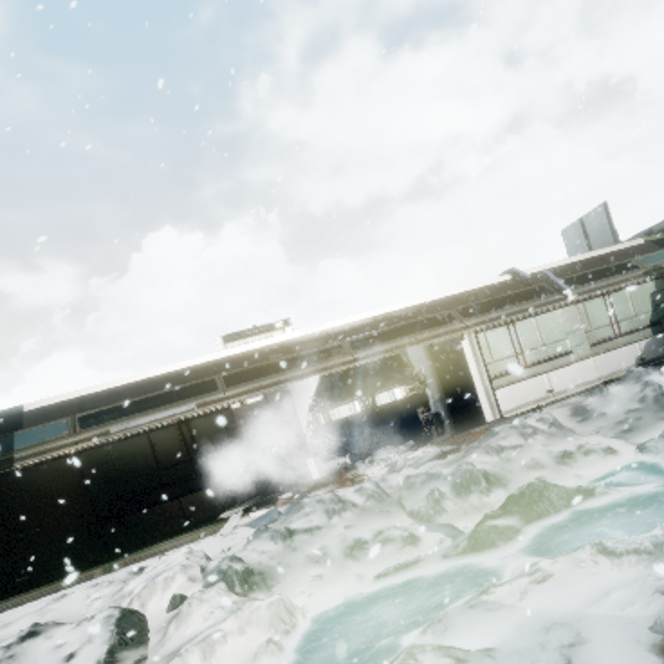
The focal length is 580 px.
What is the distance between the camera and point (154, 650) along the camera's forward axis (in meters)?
8.19

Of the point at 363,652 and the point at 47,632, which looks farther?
the point at 47,632

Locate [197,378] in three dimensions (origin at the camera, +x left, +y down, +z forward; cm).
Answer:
(374, 145, 1728)

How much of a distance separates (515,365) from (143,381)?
10.8 m

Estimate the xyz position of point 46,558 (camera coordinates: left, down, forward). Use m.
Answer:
(6.44, 5.26, 13.65)

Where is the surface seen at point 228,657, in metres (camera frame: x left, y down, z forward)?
(1.36, 4.31, 7.34)

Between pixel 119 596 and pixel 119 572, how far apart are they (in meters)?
2.82

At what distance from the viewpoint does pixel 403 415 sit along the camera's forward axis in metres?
24.4

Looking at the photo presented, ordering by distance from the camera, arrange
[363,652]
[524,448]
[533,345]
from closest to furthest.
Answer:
[363,652] < [524,448] < [533,345]

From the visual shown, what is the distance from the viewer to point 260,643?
7.43m

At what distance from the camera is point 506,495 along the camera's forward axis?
1058 centimetres

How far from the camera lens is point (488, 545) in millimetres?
8296

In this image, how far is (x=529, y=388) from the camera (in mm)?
16577

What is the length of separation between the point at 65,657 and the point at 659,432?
38.5 feet

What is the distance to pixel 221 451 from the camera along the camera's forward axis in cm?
1476

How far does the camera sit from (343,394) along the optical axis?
79.3ft

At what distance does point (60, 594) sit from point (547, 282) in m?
16.0

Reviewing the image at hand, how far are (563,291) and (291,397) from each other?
30.8 ft

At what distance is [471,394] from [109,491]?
977 centimetres

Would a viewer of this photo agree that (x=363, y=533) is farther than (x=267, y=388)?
No

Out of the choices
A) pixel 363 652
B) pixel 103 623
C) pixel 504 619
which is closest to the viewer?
pixel 504 619

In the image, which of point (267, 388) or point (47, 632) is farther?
point (267, 388)

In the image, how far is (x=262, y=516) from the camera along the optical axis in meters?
13.3
